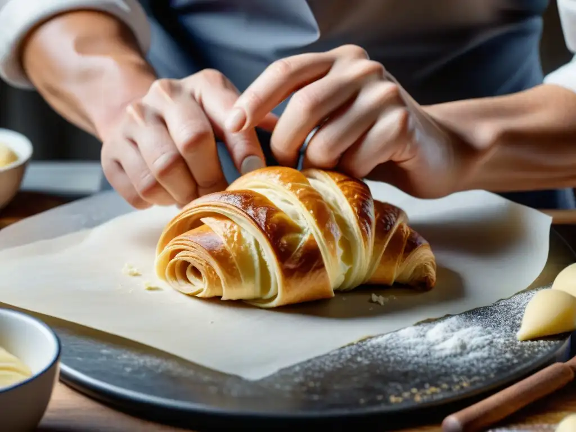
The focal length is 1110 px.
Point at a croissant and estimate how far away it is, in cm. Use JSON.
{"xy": [291, 241], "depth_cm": 57.5}
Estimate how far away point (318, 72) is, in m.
0.624
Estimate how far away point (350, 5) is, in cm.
74.7
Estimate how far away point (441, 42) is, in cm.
77.2
